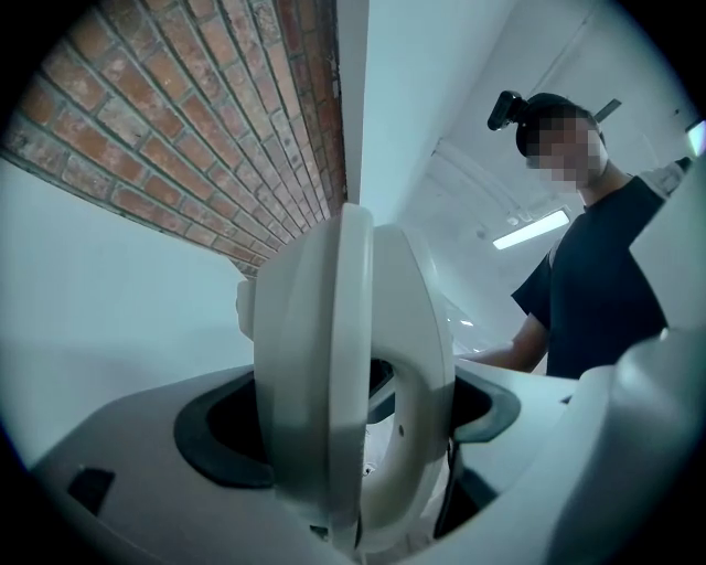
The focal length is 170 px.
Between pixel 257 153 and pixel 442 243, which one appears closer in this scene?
pixel 257 153

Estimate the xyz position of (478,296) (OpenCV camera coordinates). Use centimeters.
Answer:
(246.9, 31.9, 293.4)

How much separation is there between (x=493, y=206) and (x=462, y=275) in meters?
1.71

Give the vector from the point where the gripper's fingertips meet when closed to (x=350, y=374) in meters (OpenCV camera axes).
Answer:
(-0.010, -0.021, -0.057)

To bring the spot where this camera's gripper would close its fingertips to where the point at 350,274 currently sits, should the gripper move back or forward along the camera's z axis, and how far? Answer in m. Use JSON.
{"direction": "back", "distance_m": 0.050}

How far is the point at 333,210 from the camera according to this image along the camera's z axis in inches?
42.61

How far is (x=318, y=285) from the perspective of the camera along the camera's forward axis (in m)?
0.06

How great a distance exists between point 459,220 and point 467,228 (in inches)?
8.01

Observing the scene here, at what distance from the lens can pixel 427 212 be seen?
2.84 meters

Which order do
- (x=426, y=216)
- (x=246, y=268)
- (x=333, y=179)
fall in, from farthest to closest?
(x=426, y=216) → (x=333, y=179) → (x=246, y=268)

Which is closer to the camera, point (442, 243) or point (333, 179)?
point (333, 179)

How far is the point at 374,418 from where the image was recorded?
137 millimetres

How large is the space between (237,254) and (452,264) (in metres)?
3.42

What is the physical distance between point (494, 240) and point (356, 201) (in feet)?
7.80

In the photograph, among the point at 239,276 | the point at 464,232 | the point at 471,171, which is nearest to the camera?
the point at 239,276

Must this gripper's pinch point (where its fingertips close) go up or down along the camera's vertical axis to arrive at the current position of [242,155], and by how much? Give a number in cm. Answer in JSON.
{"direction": "up", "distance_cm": 40.6}

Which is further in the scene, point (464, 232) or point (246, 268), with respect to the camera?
point (464, 232)

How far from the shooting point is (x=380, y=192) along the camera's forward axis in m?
1.14

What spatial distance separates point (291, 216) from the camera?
76.1 centimetres

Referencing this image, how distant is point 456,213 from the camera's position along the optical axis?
2344mm

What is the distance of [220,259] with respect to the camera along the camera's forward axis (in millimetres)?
486

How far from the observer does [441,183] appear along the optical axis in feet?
6.66

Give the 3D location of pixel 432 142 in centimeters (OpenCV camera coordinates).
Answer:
(74.4, -133.0, 125.9)

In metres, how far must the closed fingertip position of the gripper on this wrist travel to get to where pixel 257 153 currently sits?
0.60

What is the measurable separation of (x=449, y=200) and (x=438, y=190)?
229mm

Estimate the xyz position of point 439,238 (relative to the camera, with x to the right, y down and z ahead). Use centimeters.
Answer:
(162.7, -81.0, 300.5)

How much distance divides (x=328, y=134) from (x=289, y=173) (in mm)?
228
